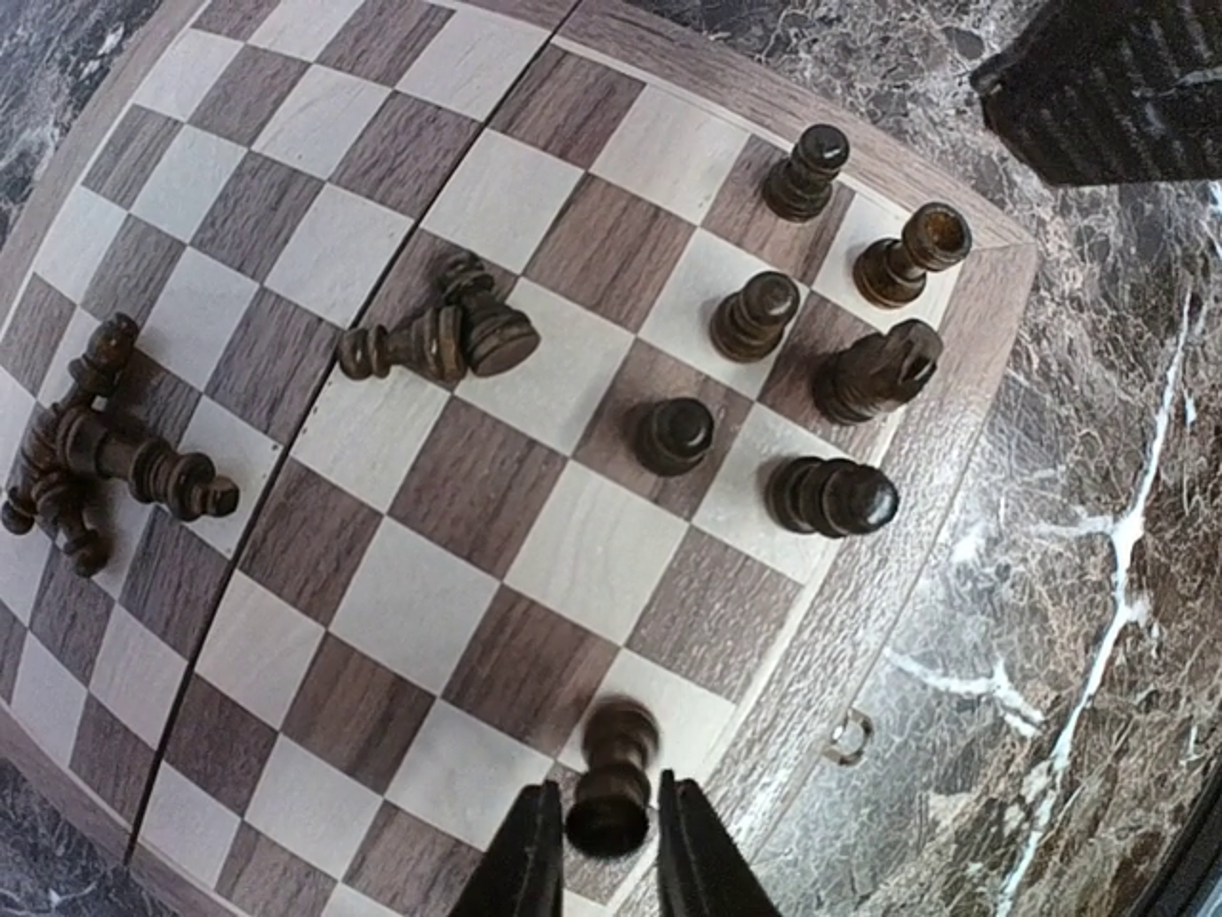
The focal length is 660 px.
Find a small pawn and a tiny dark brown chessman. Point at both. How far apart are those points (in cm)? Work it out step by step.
Small pawn: pixel (837, 497), depth ≈ 10.5 cm
Tiny dark brown chessman: pixel (936, 239), depth ≈ 11.6 cm
Offset in the image plane ≈ 5.9 cm
Depth offset = 11.6 - 10.5 = 1.1 cm
Total distance = √(offset in the image plane² + depth offset²) = √(5.9² + 1.1²) = 6.0 cm
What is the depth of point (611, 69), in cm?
14.7
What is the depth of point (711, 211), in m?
0.144
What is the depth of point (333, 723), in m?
0.137
